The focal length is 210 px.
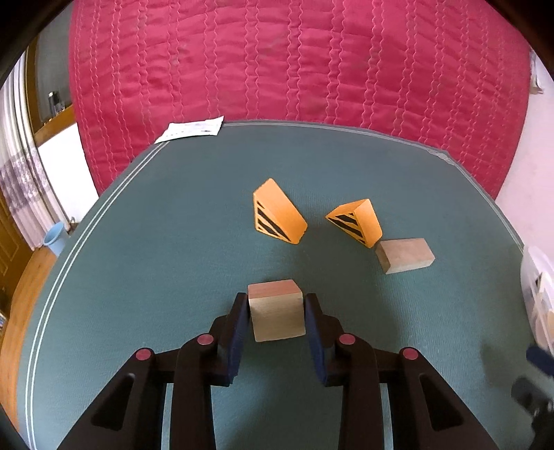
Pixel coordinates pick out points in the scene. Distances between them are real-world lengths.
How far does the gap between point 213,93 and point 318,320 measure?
0.553 meters

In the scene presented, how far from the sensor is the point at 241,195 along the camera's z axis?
24.3cm

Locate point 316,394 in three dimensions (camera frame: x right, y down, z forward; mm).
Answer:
(24, 95, 109)

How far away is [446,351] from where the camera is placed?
0.388 ft

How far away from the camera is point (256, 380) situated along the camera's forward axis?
0.115 m

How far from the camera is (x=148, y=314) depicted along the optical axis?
5.49 inches

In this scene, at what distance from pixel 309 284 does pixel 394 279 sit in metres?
0.079

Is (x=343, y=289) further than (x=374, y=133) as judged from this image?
No

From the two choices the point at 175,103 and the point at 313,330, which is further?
the point at 175,103

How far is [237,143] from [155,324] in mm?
321

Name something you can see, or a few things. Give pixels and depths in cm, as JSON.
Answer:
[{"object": "green table", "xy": [138, 242], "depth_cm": 18.9}, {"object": "red quilted bed", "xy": [277, 61], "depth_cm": 36.9}, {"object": "white paper", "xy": [191, 129], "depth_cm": 40.0}, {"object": "flat wooden block", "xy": [405, 255], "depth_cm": 16.9}, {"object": "pale wooden cube", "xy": [277, 313], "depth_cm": 11.5}]

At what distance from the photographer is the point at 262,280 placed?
0.167 meters

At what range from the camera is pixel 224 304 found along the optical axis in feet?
0.495

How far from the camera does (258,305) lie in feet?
0.372

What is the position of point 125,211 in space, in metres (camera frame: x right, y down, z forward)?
(-0.197, -0.042, 0.223)

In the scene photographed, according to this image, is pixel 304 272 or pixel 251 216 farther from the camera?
pixel 251 216

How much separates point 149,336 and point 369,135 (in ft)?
1.760

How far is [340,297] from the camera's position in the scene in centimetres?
15.7
